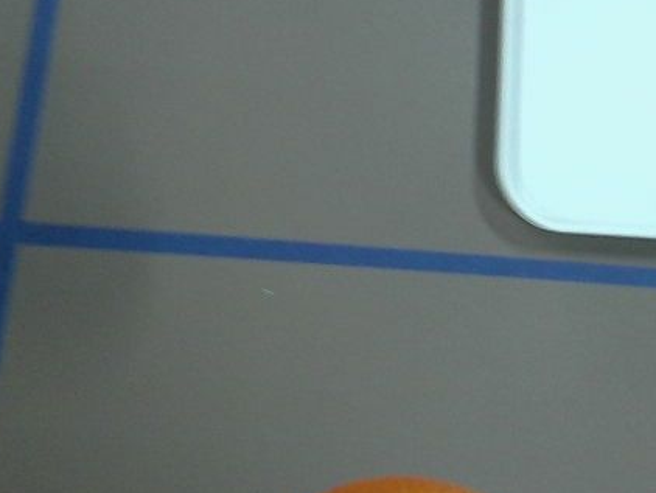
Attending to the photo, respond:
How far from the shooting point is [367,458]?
12.57 inches

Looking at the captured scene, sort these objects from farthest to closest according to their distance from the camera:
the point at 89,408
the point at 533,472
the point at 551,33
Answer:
1. the point at 551,33
2. the point at 533,472
3. the point at 89,408

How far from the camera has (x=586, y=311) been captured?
0.344 meters

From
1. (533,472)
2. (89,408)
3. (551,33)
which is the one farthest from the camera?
(551,33)

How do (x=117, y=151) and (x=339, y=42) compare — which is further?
(x=339, y=42)

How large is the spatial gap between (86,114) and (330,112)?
0.360 feet

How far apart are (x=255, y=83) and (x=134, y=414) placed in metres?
0.158

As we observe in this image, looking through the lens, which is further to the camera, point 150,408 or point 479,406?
point 479,406

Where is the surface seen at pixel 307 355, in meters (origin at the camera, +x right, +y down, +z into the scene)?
(-0.009, 0.048, 0.323)

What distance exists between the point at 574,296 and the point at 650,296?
0.040m

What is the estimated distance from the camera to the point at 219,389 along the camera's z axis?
1.034ft

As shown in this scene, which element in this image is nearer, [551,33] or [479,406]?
[479,406]

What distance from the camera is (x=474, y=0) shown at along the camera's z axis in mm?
357

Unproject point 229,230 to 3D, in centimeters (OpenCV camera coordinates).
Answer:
(-4.4, -0.7, 32.6)

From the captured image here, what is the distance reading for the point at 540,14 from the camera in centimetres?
36.2

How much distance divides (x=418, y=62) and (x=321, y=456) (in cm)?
19.0

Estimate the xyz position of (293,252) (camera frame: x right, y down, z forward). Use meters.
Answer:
(-0.016, 0.003, 0.328)

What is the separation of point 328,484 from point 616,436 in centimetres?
13.8

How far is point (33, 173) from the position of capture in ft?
1.043

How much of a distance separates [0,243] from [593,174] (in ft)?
0.900

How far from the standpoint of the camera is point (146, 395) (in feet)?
1.018

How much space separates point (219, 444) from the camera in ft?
1.022

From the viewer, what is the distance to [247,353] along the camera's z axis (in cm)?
31.9
